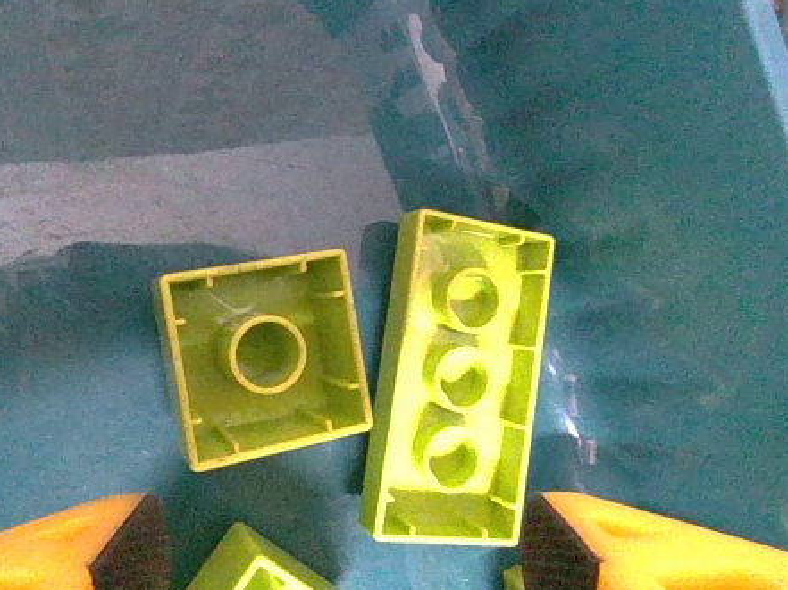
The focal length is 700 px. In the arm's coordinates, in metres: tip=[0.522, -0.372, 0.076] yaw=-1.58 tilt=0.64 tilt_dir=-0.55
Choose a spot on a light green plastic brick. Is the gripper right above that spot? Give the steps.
Light green plastic brick: pixel (451, 447)
Where the gripper would land: (260, 465)
Gap right in the picture ≈ 0.037 m
Gap up in the picture ≈ 0.002 m
Picture right, in the arm's axes = (cos(yaw), sin(yaw)) = (cos(-1.58), sin(-1.58)) = (-0.009, -1.000)
Picture up, in the arm's axes = (-sin(yaw), cos(yaw)) = (1.000, -0.009)
Move = gap right × picture right + gap up × picture up = 0.037 × (-0.009, -1.000) + 0.002 × (1.000, -0.009) = (0.002, -0.037) m
Target = tip + move = (0.522, -0.372) + (0.002, -0.037) = (0.524, -0.409) m
Length of the move = √(0.002² + (-0.037)²) = 0.037 m
Lined up (within 0.02 m)? 0.037 ≥ 0.02, so no
